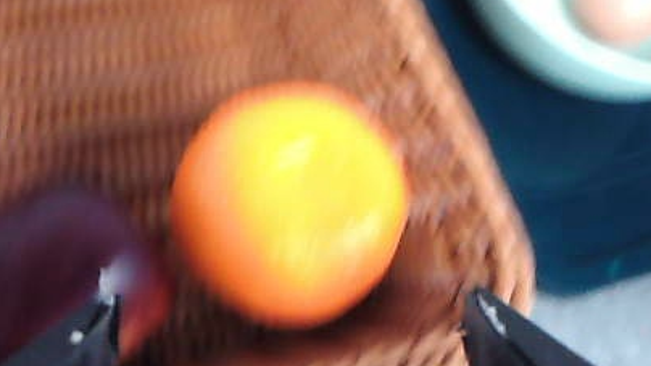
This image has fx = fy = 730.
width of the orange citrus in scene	0.07 metres
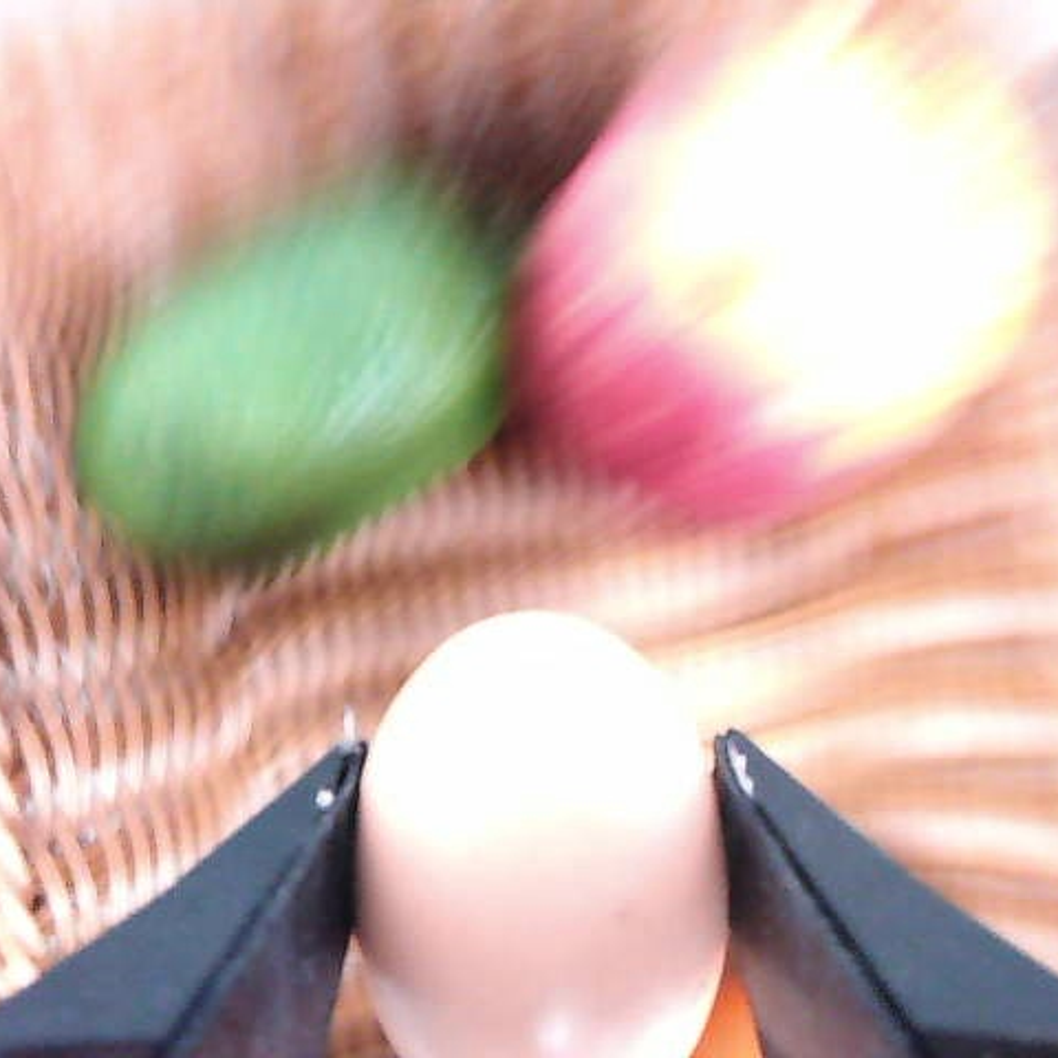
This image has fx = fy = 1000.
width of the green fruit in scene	0.05 metres
